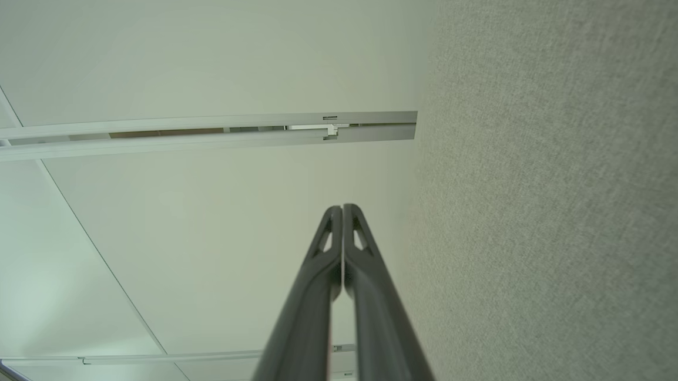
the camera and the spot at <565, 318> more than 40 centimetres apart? No.
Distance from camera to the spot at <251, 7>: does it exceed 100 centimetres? No.
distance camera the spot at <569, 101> ~16 centimetres.
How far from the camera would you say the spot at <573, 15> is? ~15 centimetres.
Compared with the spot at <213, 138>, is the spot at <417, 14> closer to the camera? Yes.
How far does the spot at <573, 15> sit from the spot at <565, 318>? ~17 centimetres.
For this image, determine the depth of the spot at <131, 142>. ~70 centimetres.
